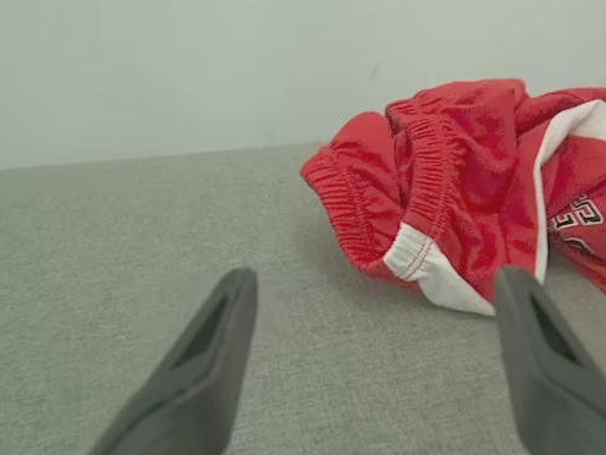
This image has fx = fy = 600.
Query: Need to know the nearer one: the spot at pixel [276, 152] or the spot at pixel [147, 80].
Result: the spot at pixel [276, 152]
Query: Need to know the nearer one: the spot at pixel [154, 306] or the spot at pixel [351, 423].
Result: the spot at pixel [351, 423]
Query: Need to know the nearer one: the spot at pixel [577, 272] or the spot at pixel [323, 127].
Result: the spot at pixel [577, 272]
Query: How far is the spot at pixel [557, 235] from where the picture was taken?
Result: 26.7 cm
Query: What distance separates the spot at pixel [276, 152] from the spot at pixel [557, 235]?
Result: 21.9 cm
Query: So how far is the spot at pixel [323, 127] from the spot at pixel [351, 423]?
Result: 49.4 cm
Query: Find the real distance, not the image one, between the spot at pixel [154, 306] and the spot at pixel [577, 272].
Result: 19.5 cm
